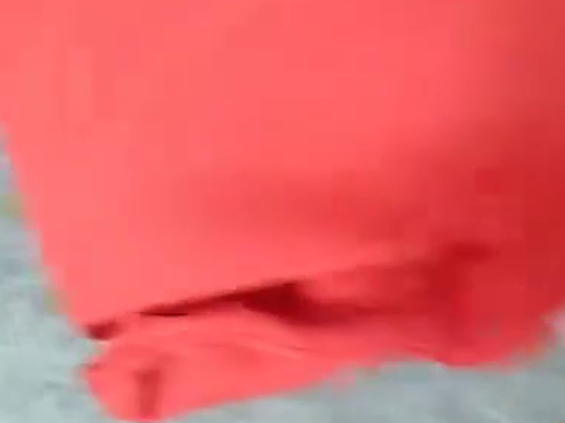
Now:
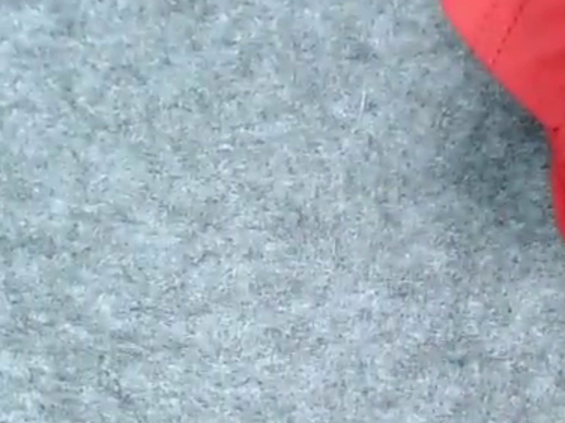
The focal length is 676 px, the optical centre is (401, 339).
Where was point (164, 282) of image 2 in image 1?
out of view
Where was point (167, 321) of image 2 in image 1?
out of view
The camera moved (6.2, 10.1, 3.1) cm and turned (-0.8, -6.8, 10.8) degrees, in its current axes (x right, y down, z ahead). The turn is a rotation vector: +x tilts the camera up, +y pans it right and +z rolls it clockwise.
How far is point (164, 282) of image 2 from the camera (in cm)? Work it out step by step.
Match in image 1: out of view, so can't triangulate
Depth by eye ≈ 19.2 cm
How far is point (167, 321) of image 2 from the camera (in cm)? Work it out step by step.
Match in image 1: out of view, so can't triangulate
Depth by eye ≈ 19.6 cm
